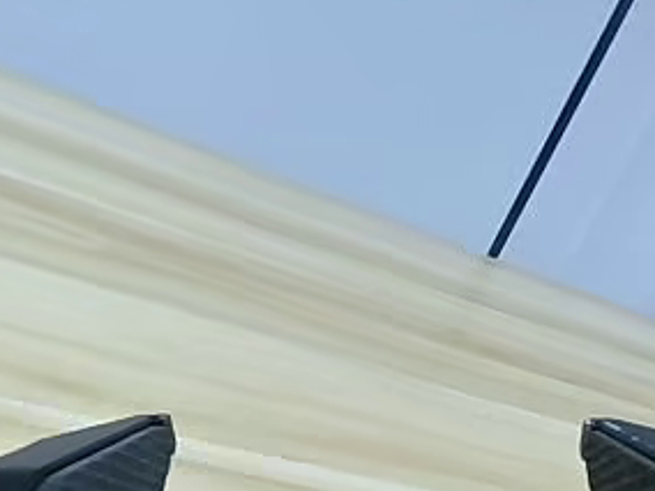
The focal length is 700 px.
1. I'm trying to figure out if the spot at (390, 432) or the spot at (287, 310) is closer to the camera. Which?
spot at (390, 432)
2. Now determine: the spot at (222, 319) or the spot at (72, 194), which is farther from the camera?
spot at (72, 194)
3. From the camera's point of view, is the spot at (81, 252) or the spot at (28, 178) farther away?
spot at (28, 178)
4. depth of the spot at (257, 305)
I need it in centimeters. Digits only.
48.7
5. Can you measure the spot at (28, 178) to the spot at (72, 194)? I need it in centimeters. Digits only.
3.0
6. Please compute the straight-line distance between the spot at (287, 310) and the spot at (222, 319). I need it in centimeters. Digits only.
6.3
